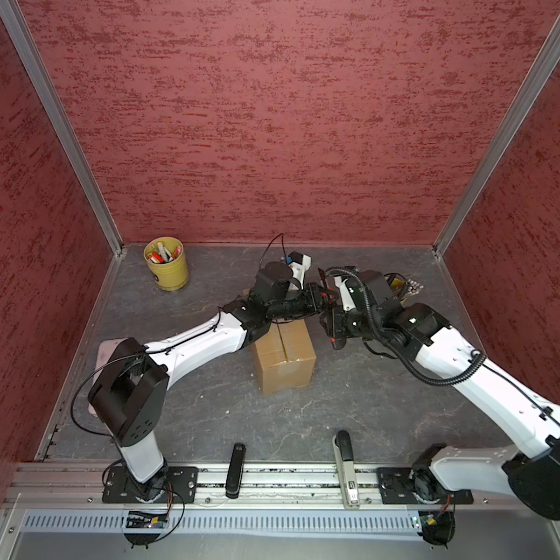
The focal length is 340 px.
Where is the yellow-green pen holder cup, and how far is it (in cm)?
(171, 273), 100.2 cm
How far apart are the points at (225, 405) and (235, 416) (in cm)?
3.9
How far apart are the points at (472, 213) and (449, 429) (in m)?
0.68
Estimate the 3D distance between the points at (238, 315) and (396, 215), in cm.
78.3
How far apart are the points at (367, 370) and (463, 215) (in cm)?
63.1
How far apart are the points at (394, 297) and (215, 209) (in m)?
0.73
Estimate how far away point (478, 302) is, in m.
1.07
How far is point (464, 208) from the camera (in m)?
1.10
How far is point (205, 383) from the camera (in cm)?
91.2
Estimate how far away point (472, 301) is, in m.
1.09
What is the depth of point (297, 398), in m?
0.89
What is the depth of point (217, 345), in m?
0.56
